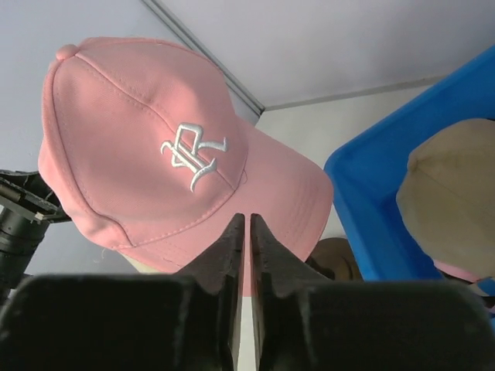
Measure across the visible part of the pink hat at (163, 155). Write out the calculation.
Physical size ≈ 21.8 cm
Edge pixels: (42, 103), (325, 225)
Size in the image = √((325 − 42)² + (225 − 103)²) = 308 px
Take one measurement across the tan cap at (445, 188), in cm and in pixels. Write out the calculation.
Physical size ≈ 15.2 cm
Edge pixels: (445, 128), (445, 263)
Size in the image = 263 − 128 = 135 px
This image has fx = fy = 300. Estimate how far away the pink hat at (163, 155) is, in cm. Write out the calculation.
Distance = focal length × physical size ÷ size in the image = 300 × 21.8 ÷ 308 = 21.2 cm
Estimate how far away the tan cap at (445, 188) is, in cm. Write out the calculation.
Distance = focal length × physical size ÷ size in the image = 300 × 15.2 ÷ 135 = 33.8 cm
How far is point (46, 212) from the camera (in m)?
0.371
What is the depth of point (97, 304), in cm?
3.2
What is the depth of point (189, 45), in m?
0.877
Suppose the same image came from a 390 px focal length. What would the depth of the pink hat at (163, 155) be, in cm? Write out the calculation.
Distance = focal length × physical size ÷ size in the image = 390 × 21.8 ÷ 308 = 27.6 cm
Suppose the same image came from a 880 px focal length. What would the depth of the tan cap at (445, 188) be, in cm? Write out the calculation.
Distance = focal length × physical size ÷ size in the image = 880 × 15.2 ÷ 135 = 99.1 cm
